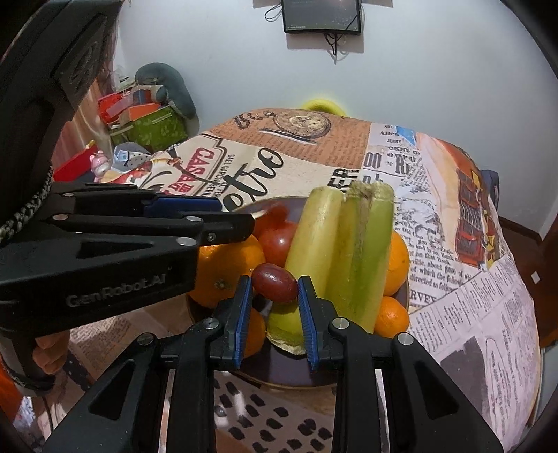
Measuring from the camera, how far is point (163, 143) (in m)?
1.275

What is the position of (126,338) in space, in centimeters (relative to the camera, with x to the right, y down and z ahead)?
(-13.5, 9.9, 14.7)

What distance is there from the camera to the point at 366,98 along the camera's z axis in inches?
36.39

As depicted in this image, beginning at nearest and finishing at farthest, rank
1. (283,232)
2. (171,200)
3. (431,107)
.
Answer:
(171,200), (283,232), (431,107)

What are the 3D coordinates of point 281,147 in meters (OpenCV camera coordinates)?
(0.017, -0.159, 0.388)

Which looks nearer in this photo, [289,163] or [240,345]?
[240,345]

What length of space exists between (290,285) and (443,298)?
16.6cm

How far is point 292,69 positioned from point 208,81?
1.914ft

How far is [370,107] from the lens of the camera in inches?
37.36

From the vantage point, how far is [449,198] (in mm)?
235

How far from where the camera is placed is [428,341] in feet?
0.421

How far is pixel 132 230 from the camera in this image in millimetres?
65

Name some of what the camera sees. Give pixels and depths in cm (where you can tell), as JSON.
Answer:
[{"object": "screen", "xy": [321, 15]}, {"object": "sugarcane", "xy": [338, 252], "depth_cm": 11.7}]

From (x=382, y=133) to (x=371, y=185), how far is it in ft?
1.312

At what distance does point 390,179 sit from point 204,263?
300 millimetres

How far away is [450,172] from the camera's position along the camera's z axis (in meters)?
0.273

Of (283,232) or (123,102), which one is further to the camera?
(123,102)

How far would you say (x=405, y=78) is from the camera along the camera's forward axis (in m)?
0.746
